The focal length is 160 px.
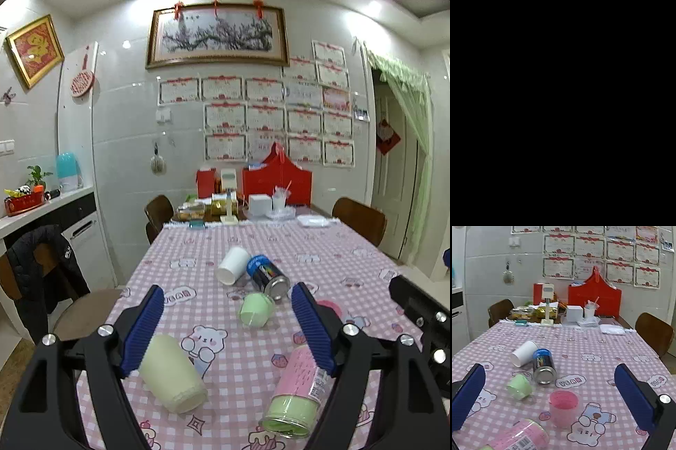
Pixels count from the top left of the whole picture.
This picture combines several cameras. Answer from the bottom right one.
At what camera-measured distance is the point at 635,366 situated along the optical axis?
572 mm

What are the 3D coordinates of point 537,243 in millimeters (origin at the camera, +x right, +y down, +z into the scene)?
(-217, -810, 1221)

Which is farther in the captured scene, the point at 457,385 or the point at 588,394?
the point at 588,394

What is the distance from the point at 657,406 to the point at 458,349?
1775mm

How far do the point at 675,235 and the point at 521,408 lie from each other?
1818mm

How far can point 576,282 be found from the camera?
132.9cm

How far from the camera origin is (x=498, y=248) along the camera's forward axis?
1242mm

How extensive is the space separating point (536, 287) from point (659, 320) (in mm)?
947

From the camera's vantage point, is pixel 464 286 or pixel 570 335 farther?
pixel 464 286

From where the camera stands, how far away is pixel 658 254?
117.5 centimetres

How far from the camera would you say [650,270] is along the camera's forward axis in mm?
1244

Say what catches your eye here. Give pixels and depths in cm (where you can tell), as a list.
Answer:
- table (602,358): 61.8 cm
- pink cup (564,407)

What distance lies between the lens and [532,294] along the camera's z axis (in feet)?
4.590

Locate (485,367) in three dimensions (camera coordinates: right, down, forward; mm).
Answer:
(-261, 104, 494)

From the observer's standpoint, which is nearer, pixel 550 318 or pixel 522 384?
pixel 522 384

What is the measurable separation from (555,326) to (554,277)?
0.609 metres

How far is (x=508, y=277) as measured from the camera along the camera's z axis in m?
1.350

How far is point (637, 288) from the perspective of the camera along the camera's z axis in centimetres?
131.8
